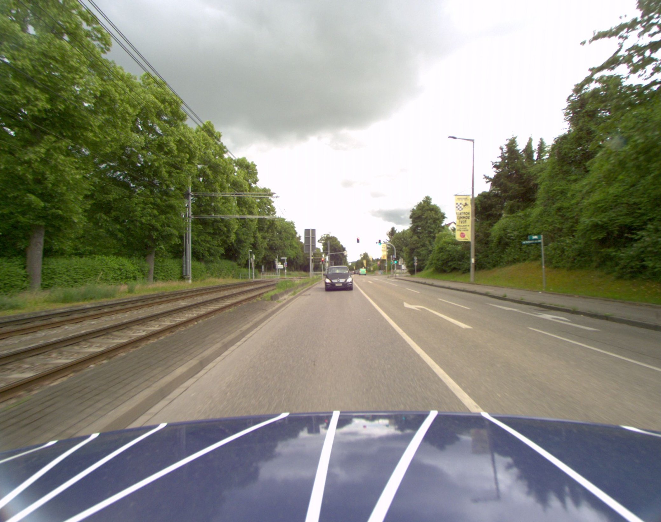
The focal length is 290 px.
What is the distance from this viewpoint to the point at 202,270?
28.0m

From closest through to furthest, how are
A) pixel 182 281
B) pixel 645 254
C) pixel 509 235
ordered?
pixel 645 254
pixel 509 235
pixel 182 281

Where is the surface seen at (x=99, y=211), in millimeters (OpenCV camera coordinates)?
(-14589, -3108, 18630)

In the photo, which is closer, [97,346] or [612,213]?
[97,346]

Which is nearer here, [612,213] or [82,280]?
[612,213]

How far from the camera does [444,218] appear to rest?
45.8 m

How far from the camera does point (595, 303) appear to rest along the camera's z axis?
10.6 metres

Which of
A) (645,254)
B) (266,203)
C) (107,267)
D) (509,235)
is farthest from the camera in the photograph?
(266,203)

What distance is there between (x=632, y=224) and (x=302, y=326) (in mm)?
15862

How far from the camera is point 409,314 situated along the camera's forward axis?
9230mm

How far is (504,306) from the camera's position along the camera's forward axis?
38.7 feet

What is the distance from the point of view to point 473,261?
21.5 meters

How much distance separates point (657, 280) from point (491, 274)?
37.9 ft

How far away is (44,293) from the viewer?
44.8 ft

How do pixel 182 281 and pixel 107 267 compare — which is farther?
pixel 182 281

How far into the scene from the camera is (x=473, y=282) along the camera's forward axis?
21.5m

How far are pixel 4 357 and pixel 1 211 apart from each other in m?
10.4

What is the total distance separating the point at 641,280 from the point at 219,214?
28.8 meters

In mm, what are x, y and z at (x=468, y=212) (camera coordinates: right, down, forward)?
(10587, -3663, 21981)

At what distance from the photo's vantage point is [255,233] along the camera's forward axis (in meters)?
43.3

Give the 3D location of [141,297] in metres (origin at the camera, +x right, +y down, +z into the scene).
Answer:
(-9.84, 1.91, 15.26)

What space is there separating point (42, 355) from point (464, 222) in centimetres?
2341

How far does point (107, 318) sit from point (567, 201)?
23.1 meters
